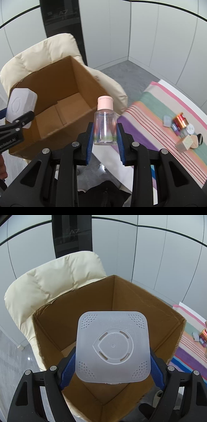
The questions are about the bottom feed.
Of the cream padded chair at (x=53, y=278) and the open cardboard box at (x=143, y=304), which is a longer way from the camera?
It would be the cream padded chair.
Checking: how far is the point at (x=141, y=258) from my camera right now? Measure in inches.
I'd say 45.8 in.
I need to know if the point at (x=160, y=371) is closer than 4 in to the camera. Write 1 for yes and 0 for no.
1
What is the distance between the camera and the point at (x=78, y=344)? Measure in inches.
Around 3.9 in.
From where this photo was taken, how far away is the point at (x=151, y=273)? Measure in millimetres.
1191 mm, roughly.
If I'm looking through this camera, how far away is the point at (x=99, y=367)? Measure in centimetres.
Approximately 8.8 cm.
